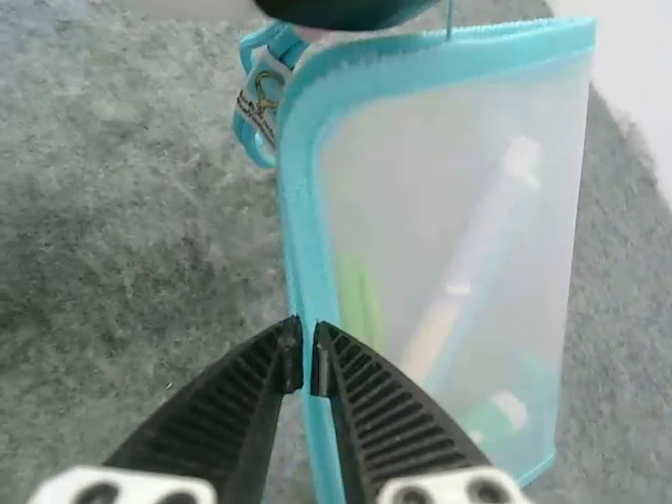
Q1. Depth estimate for the surface at (240, 242), please.
Options: 237 mm | 160 mm | 108 mm
A1. 237 mm

Q2. How far is it from the long pale pen located at (478, 273) over to the surface at (603, 382)?
Options: 122 mm | 249 mm | 60 mm
A2. 122 mm

Q3. is the surface at (397, 357) more distant from the lens than the long pale pen located at (478, 273)
Options: Yes | No
A3. No

Q4. Find how much deeper the surface at (603, 382) is than the surface at (38, 486) in this image.
Options: 661 mm | 130 mm | 224 mm | 384 mm
A4. 130 mm

Q5. how far apart the surface at (38, 486) and the surface at (390, 328)
Options: 686 mm | 70 mm | 150 mm | 321 mm
A5. 150 mm

Q6. The surface at (390, 328) or the surface at (256, 414): which one is nearer the camera?
Options: the surface at (256, 414) | the surface at (390, 328)
A6. the surface at (256, 414)

